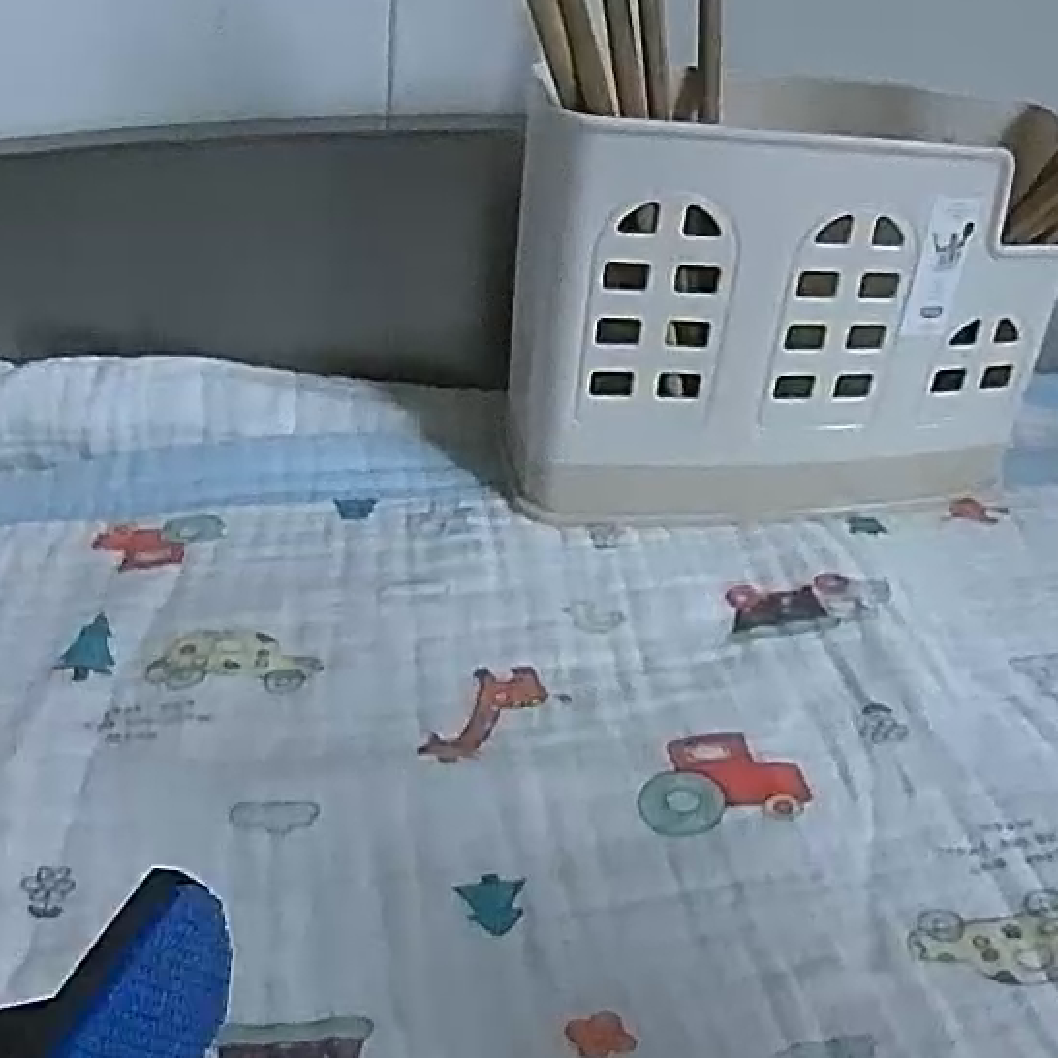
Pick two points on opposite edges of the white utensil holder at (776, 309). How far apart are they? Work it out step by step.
Real span ≈ 15.4 cm
Edges: (783, 512), (797, 80)
Span in pixels = √((797 - 783)² + (512 - 80)²) = 432 px
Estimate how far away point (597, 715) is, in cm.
32.5
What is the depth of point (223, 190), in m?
0.396
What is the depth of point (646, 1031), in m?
0.241
